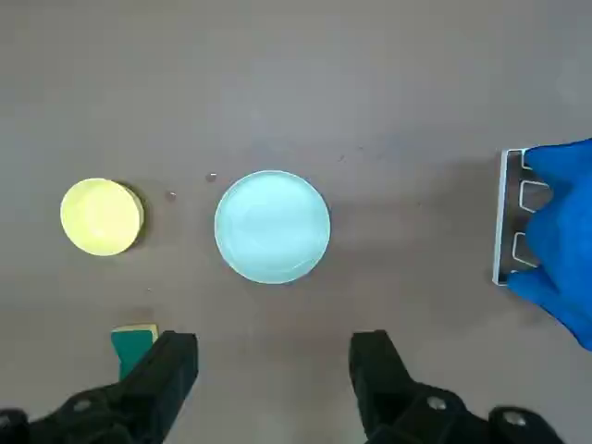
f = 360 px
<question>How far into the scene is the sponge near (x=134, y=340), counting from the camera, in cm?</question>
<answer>59.3cm.</answer>
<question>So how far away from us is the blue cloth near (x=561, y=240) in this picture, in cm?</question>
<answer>44.1cm.</answer>
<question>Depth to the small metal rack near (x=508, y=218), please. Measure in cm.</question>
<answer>58.3cm.</answer>
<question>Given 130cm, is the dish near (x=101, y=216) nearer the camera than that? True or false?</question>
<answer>True.</answer>
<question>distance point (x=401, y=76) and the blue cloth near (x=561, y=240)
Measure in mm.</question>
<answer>318mm.</answer>
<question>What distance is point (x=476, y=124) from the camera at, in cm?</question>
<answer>56.2cm.</answer>
